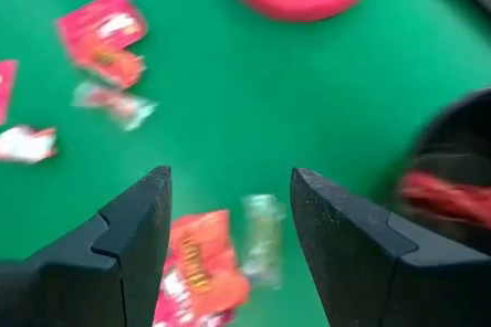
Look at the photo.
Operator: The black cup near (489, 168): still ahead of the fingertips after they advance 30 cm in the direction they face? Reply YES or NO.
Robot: NO.
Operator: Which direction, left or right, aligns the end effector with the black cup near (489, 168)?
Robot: Right, no doubt.
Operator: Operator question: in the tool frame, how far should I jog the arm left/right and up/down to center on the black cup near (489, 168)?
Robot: Shift 21.1 cm right and 7.2 cm down.
